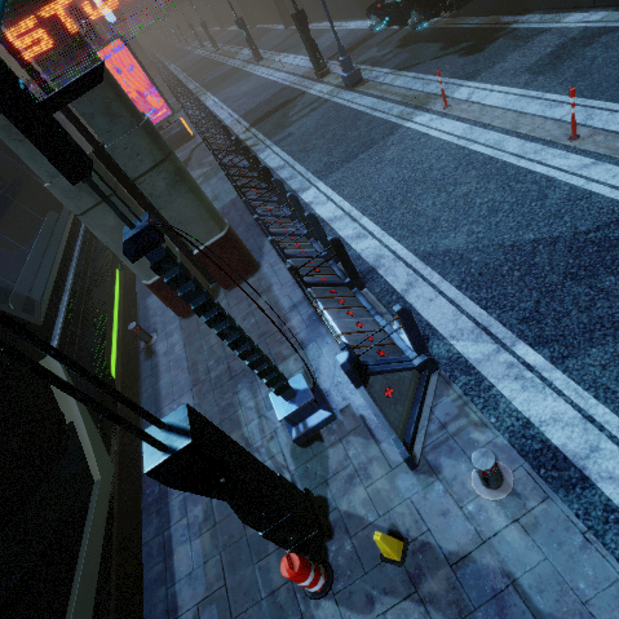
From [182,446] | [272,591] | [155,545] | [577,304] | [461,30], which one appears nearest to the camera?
[182,446]

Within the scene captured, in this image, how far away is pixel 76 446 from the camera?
21.6 ft

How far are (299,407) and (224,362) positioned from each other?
2.93 meters

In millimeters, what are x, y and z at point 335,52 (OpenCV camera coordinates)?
(1346, -12503, 20950)

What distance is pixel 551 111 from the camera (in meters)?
8.72

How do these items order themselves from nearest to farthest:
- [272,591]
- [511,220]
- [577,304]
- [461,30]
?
[272,591] < [577,304] < [511,220] < [461,30]

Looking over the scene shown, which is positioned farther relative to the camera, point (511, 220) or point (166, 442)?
point (511, 220)

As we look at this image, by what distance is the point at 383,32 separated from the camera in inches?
762

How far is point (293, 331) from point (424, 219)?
11.3 ft

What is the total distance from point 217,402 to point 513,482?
16.4 ft

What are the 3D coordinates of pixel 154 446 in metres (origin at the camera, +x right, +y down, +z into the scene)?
(-1.22, 1.10, 3.36)

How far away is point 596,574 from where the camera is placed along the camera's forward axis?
11.1ft

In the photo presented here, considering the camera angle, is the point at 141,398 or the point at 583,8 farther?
the point at 583,8

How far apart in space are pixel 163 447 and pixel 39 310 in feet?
18.8

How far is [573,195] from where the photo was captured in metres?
6.70

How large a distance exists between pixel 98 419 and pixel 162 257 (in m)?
4.73

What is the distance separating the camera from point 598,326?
16.2ft

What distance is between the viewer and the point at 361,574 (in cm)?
435

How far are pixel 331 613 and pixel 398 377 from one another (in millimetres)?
2744

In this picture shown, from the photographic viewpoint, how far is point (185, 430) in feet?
11.4

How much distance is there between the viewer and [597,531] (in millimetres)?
3573

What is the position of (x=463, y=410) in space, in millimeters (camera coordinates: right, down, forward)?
(1967, 1296, 5061)

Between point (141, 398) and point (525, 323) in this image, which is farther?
point (141, 398)
